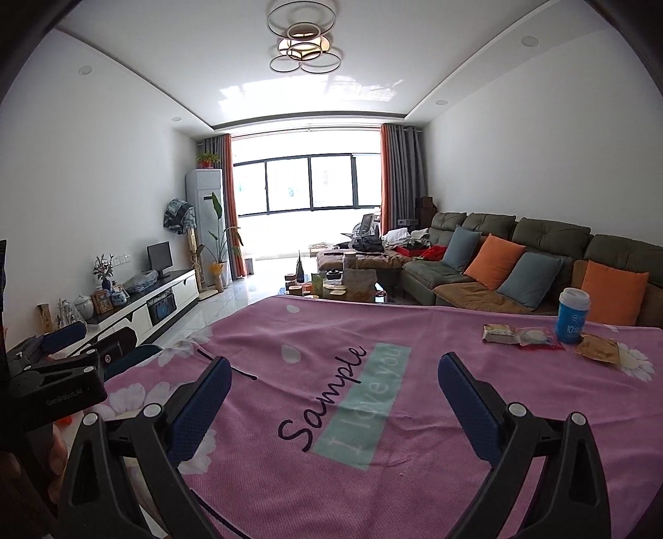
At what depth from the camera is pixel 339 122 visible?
318.2 centimetres

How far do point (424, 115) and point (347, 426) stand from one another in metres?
3.75

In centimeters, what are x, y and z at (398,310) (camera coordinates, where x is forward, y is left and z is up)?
(41.6, -10.6, -3.8)

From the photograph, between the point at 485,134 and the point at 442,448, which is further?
the point at 485,134

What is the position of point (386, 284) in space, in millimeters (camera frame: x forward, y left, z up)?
(2466, -511, 31)

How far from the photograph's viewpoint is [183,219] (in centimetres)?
261.9

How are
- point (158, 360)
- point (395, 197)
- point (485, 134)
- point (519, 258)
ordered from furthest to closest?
point (395, 197)
point (485, 134)
point (519, 258)
point (158, 360)

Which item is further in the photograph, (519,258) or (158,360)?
(519,258)

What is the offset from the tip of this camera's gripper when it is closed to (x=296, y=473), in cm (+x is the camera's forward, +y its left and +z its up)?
(1.5, 2.8, -9.5)

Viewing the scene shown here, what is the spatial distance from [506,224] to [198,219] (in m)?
3.40

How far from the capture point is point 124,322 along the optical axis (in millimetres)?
1369

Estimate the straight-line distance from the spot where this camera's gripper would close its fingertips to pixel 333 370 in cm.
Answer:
15.1

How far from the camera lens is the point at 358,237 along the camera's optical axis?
126.17 inches

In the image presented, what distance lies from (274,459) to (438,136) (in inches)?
146.60

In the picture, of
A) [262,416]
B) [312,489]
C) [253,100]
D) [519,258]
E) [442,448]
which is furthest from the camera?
[253,100]

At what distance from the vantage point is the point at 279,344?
1.066 feet

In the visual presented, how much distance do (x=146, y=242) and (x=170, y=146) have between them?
135.3cm

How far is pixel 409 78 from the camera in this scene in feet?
6.17

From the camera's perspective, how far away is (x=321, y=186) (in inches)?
186.95

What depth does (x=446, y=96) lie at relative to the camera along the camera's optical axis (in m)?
2.08

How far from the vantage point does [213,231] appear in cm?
304.3

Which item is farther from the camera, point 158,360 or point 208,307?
point 208,307

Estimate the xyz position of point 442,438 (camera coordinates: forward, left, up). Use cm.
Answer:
(16.3, -8.6, -11.9)

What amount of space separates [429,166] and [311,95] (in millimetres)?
1940

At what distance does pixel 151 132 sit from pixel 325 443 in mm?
3257

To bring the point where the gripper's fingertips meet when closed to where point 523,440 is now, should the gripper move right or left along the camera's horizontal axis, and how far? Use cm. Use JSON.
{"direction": "right", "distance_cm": 5.2}

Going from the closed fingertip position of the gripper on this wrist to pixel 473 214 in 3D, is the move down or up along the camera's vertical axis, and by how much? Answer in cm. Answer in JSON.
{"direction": "up", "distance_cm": 73.0}
